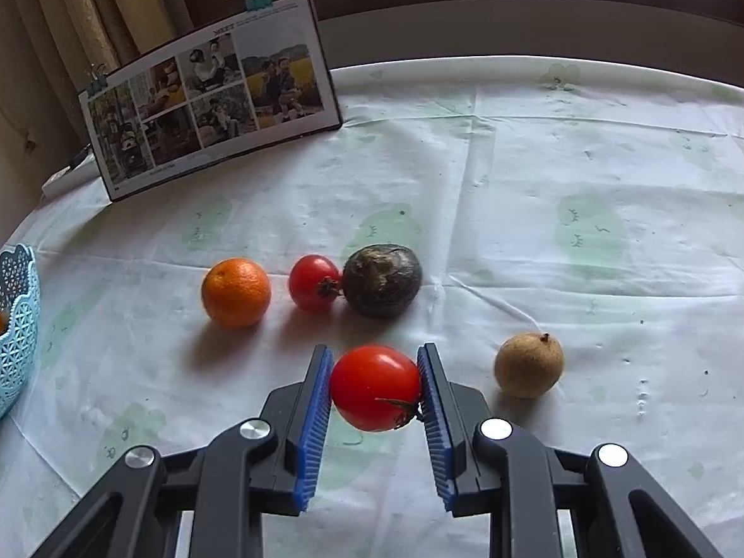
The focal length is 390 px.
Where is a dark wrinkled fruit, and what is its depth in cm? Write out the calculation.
Pixel: (382, 282)
Edge pixels: (340, 281), (421, 281)
Apparent size = 421 - 340 = 81 px
Actual size: about 3.9 cm
Depth = focal length * actual size / apparent size = 390 * 3.9 / 81 = 18.8 cm
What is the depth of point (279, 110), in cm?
35.2
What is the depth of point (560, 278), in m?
0.179
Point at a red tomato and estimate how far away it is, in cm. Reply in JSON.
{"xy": [375, 385], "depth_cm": 10.5}
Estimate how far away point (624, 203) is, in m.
0.205
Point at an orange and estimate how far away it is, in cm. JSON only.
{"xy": [235, 291], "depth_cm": 18.6}
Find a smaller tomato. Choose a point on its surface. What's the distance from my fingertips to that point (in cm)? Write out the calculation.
Where the fingertips would meet: at (378, 363), depth: about 12.9 cm
Smaller tomato: at (313, 282), depth: about 18.8 cm
Forward = object depth - fingertip depth = 18.8 - 12.9 = 5.9 cm
Right of the fingertips: about -3.1 cm
Down from the fingertips: about -2.4 cm
Total distance = sqrt(forward^2 + right^2 + down^2) = sqrt(5.9^2 + (-3.1)^2 + (-2.4)^2) = 7.1 cm
